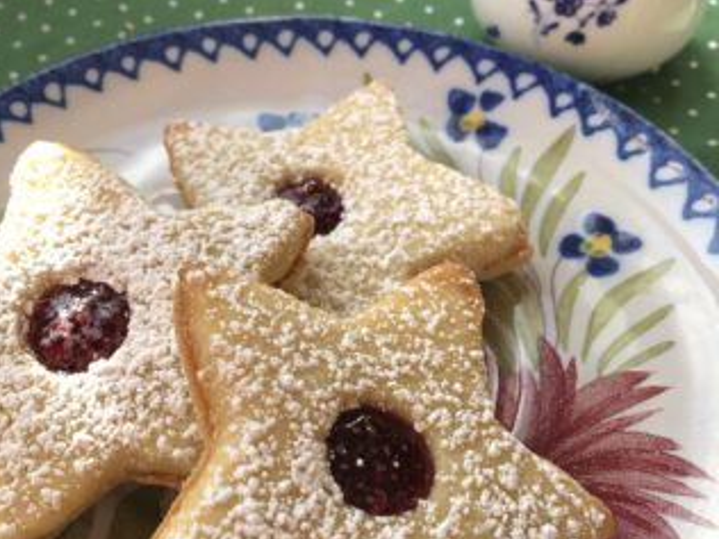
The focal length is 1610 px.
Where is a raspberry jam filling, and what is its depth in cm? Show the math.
Location: (378, 460)
Edges: (340, 415), (417, 501)
Size in the image = √((417 − 340)² + (501 − 415)²) = 115 px
Actual size ≈ 2.1 cm
Distance from the camera = focal length × actual size ÷ size in the image = 1610 × 2.1 ÷ 115 = 29.4 cm
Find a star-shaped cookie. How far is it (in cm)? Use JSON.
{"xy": [356, 487], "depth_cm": 29.4}
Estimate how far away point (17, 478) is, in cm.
30.3
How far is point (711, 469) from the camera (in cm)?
31.3
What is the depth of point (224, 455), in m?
0.292
